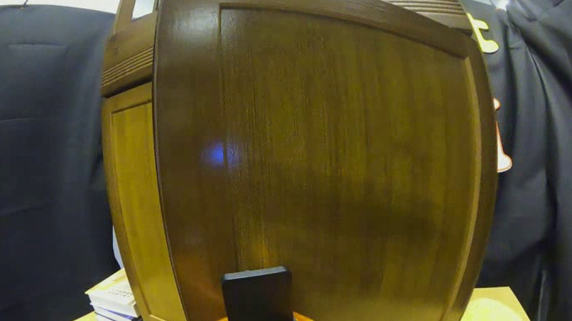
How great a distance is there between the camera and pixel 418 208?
13.8 cm

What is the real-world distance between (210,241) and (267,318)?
5.3cm

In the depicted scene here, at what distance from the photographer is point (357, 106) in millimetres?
132

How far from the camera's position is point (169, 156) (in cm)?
12.4

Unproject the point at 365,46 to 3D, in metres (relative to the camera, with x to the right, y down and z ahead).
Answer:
(0.042, -0.070, 0.129)

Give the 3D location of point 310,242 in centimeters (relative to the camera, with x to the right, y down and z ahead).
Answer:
(1.4, 4.8, 13.5)

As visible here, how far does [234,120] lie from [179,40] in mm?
58

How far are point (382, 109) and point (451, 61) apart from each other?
66 mm

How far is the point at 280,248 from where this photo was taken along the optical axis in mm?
134

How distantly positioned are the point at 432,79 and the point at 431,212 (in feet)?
0.283

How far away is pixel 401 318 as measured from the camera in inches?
5.70

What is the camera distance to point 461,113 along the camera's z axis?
13.5 cm

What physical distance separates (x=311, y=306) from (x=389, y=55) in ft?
0.549

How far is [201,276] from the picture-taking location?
12.7 centimetres

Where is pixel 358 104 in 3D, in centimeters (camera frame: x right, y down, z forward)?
(3.7, -3.3, 13.2)

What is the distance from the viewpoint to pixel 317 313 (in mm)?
137

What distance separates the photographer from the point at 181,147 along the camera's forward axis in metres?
0.125

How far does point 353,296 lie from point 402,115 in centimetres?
12.2
